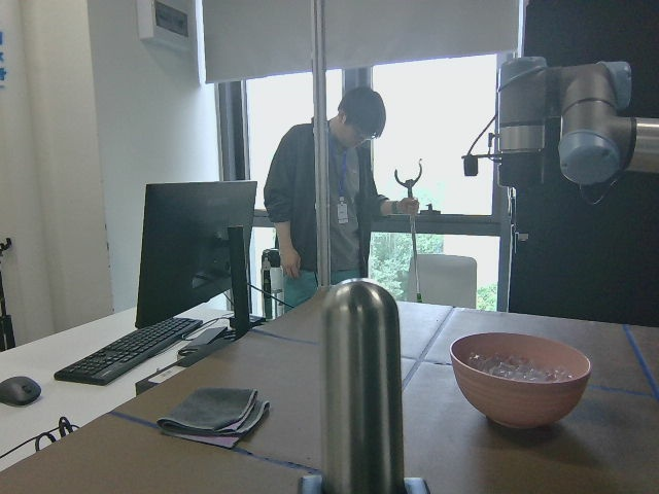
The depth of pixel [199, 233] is 1.19 metres.
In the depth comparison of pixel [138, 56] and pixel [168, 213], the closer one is pixel [168, 213].
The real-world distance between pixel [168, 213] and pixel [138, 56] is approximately 1.70 metres.
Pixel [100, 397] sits 1.01 metres from the camera.
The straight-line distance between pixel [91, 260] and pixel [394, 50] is 1.80 metres.
